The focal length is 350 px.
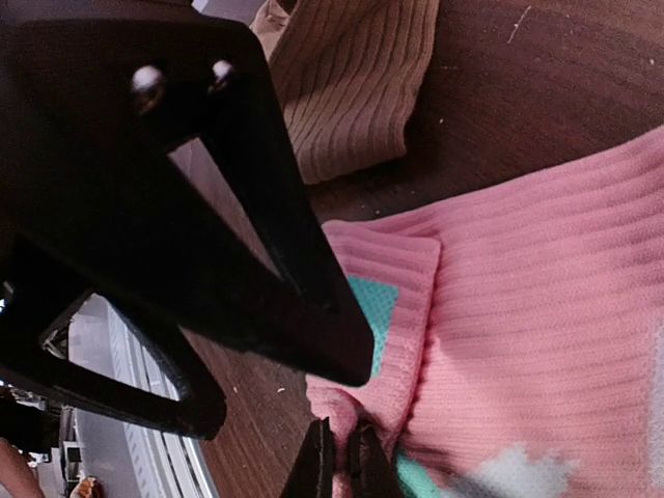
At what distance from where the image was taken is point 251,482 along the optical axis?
129 millimetres

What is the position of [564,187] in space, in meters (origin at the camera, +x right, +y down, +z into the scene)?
(0.054, -0.014, 0.071)

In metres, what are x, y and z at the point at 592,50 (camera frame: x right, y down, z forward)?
(0.074, -0.056, 0.071)

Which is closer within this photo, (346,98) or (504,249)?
(504,249)

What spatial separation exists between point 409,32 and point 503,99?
0.160ft

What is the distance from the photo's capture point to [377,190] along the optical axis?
4.59 inches

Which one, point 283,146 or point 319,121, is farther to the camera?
point 319,121

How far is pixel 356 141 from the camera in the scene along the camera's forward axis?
0.107 m

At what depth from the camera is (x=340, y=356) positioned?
6.2 cm

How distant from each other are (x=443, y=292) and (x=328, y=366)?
3.9cm

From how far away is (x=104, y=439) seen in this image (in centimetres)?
31.4

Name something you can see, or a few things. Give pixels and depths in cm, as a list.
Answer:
- pink sock (540, 301): 6.8 cm
- tan sock (354, 84): 11.8 cm

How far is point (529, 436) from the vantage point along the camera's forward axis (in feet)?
0.200

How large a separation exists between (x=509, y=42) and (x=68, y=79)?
0.381 feet

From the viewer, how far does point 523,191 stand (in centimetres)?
7.9

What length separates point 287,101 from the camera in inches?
5.27
